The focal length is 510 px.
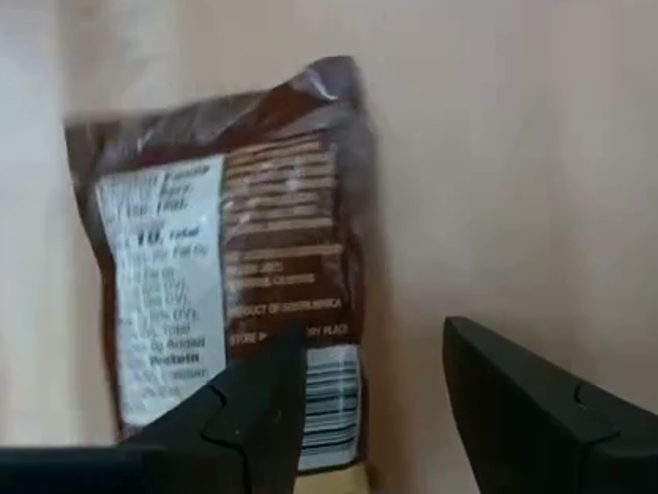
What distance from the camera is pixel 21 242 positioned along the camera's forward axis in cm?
17.6

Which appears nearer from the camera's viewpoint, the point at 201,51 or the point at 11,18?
the point at 201,51

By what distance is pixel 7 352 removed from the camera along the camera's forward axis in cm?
18.2

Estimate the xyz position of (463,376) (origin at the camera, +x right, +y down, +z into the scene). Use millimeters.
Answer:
(24, 24, 94)

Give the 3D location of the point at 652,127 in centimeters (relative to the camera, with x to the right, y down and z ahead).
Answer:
(6.1, -2.3, 9.6)

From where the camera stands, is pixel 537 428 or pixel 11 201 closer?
pixel 537 428

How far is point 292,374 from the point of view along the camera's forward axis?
85mm

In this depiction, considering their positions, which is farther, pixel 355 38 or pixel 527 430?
pixel 355 38

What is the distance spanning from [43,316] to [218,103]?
103 mm

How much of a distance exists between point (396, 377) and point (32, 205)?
5.36 inches

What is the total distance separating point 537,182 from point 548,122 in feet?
0.040

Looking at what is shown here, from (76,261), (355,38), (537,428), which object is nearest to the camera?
(537,428)

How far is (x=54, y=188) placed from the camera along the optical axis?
0.549 ft

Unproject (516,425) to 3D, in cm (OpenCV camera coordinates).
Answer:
(2.7, 2.6, 7.4)

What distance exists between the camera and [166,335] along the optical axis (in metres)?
0.118

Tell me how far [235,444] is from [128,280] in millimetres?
78

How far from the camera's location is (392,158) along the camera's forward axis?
0.118 meters

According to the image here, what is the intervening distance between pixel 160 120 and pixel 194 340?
61 mm

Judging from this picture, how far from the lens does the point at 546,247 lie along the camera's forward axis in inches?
4.13

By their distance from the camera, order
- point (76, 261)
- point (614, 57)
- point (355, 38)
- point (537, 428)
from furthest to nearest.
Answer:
point (76, 261) → point (355, 38) → point (614, 57) → point (537, 428)

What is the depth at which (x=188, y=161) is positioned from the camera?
0.123m

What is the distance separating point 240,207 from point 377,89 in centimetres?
4.2

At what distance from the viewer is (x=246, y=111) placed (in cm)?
11.9
